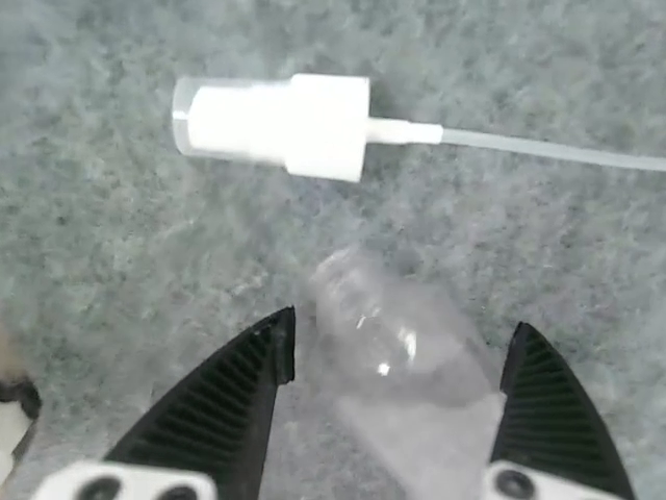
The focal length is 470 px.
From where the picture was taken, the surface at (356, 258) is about 5.3 inches away.
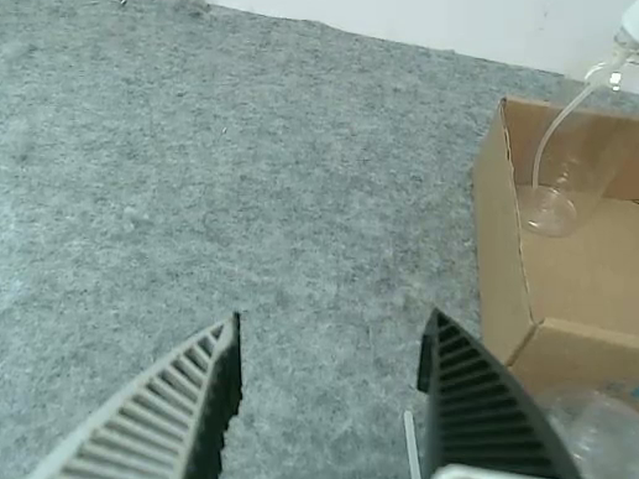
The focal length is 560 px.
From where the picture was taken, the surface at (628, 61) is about 11.4 inches away.
